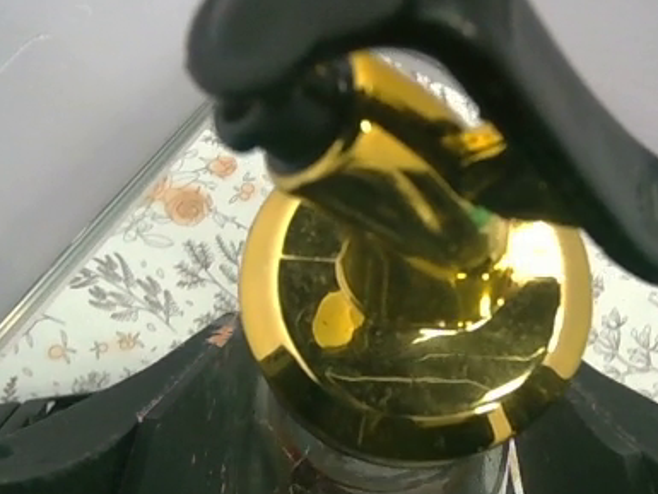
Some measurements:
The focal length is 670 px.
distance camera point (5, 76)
37.5 centimetres
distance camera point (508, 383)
9.8 centimetres
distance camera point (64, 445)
8.1 centimetres
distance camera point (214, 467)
11.3 centimetres
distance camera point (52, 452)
7.8 centimetres
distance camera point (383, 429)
9.7 centimetres
